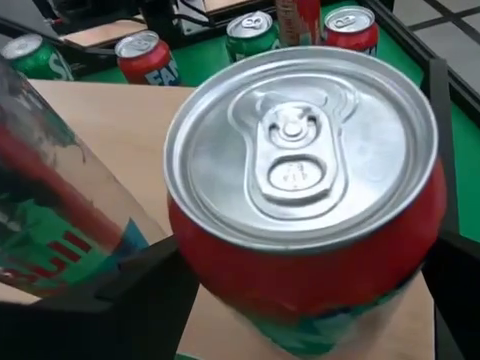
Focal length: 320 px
With the green can at [252, 31] held still, would the gripper need to move right to line up with it? No.
Answer farther or closer: relative to the camera, which way must the red can at [306, 176] move to reach the green can at [252, 31]? farther
For reaching the red can at [306, 176], does the green can at [252, 31] go up or down in the picture? down
